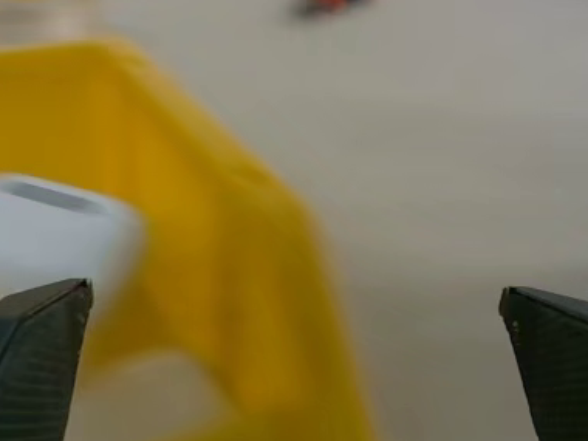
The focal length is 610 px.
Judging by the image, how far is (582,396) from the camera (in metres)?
0.078

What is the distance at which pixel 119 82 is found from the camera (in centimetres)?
22.2

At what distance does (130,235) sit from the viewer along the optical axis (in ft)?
0.551

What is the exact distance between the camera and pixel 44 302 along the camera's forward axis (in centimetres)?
8.0

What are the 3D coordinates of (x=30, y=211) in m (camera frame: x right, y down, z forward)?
(-0.076, -0.003, 0.171)

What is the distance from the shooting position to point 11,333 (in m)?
0.068

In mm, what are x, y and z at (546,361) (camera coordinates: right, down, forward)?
(36, 20, 87)

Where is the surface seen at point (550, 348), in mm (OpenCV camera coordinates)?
(36, 18, 87)

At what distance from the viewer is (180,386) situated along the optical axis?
0.185 m

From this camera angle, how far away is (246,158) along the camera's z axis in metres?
0.163

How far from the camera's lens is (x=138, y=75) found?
21.1cm

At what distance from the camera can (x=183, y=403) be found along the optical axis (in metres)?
0.179
